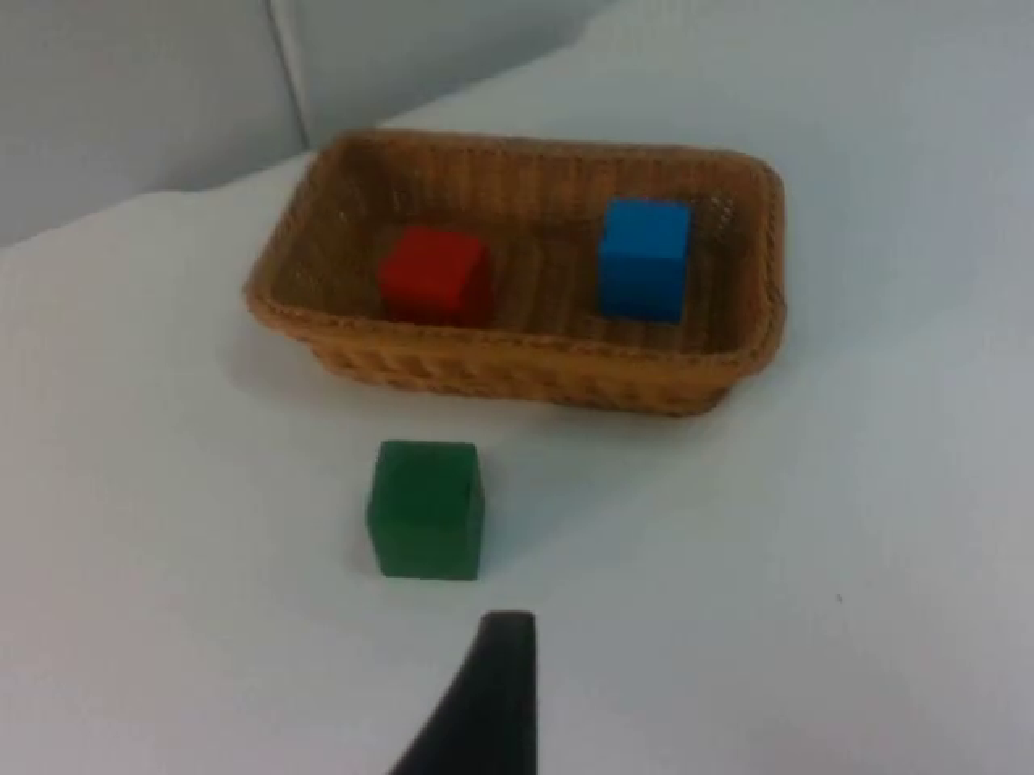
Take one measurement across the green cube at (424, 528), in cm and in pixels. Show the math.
Actual size ≈ 6.8 cm
Edge pixels: (422, 579), (428, 442)
Size in the image = √((428 − 422)² + (579 − 442)²) = 137 px
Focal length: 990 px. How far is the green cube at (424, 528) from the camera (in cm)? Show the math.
Depth = focal length × actual size ÷ size in the image = 990 × 6.8 ÷ 137 = 49.1 cm
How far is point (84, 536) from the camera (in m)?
0.523
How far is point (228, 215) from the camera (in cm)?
71.0
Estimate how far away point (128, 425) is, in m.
0.576
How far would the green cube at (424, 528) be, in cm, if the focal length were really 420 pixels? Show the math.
Depth = focal length × actual size ÷ size in the image = 420 × 6.8 ÷ 137 = 20.8 cm
